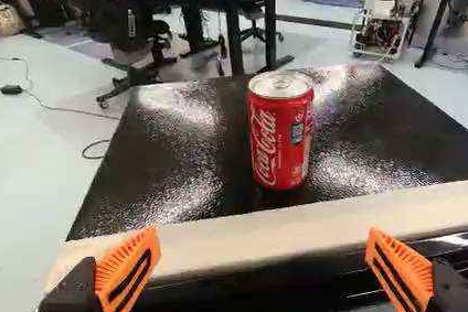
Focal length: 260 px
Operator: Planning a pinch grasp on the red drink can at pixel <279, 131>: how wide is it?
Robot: 2.2 inches
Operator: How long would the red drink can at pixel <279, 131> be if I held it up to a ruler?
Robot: 4.5 inches
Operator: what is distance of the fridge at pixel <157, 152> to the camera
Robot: 13.2 inches
